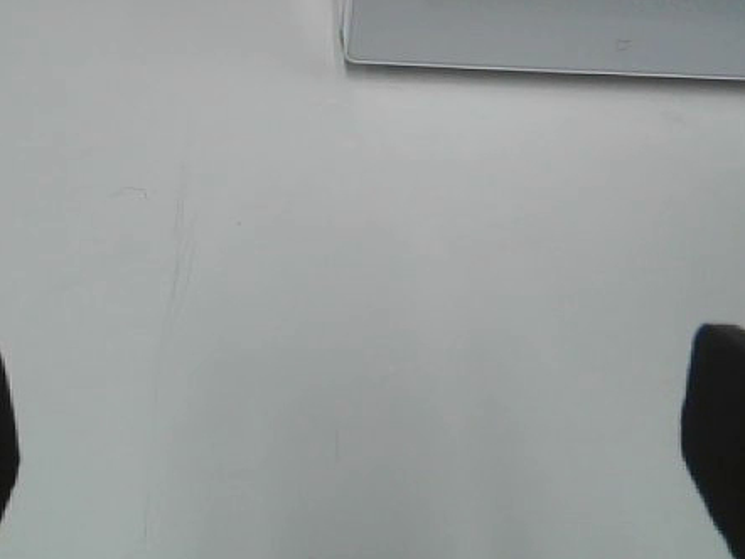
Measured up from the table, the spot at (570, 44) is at 1.3 inches.
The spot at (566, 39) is 1.5 inches above the table.
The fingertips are 10.1 inches off the table.
